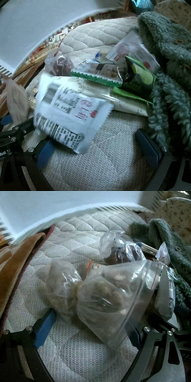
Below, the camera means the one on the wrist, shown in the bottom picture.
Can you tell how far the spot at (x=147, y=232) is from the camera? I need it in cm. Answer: About 31.6 centimetres
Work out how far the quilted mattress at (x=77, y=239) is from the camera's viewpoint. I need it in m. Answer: About 0.259 metres
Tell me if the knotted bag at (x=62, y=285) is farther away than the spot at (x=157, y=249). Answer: Nope
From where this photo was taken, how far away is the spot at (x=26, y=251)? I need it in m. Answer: About 0.171 metres
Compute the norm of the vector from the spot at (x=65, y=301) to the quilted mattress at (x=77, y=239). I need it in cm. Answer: About 23.4 centimetres
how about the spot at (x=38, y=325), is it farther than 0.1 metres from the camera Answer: Nope
